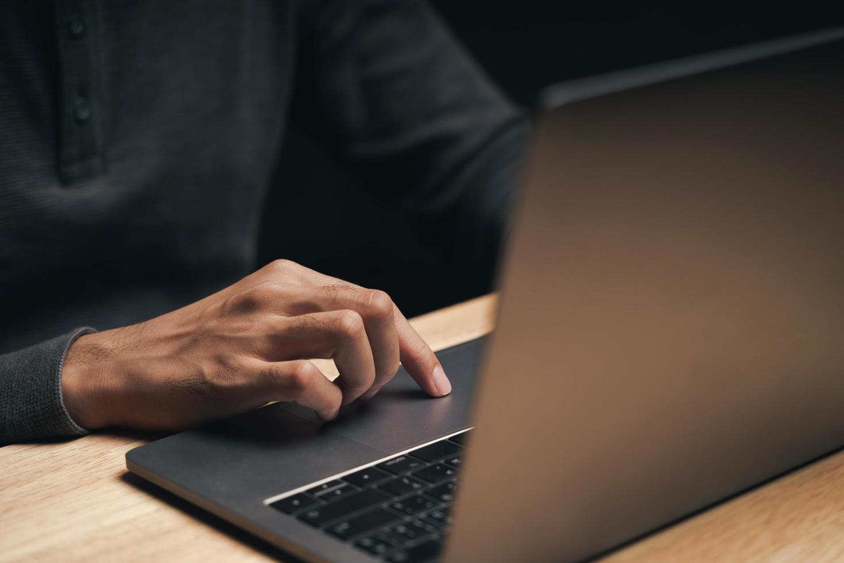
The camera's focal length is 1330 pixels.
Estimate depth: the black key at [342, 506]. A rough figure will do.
about 53 cm
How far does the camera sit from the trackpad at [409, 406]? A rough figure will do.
about 62 cm
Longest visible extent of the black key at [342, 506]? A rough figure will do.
about 4 cm
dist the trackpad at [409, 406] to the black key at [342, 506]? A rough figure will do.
about 10 cm
